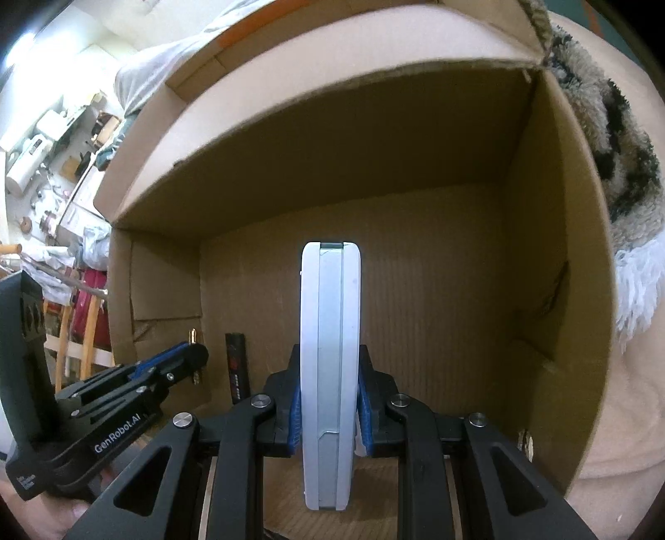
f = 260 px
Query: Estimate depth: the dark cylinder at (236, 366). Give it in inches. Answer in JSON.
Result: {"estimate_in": 8.1}
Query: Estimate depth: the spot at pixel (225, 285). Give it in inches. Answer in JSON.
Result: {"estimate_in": 8.9}
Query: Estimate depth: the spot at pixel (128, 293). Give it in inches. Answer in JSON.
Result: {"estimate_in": 6.6}
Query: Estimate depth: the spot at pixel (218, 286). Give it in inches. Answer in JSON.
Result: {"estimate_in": 9.1}
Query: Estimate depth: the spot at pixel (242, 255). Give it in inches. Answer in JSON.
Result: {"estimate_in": 8.5}
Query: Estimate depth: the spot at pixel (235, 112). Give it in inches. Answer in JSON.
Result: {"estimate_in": 3.5}
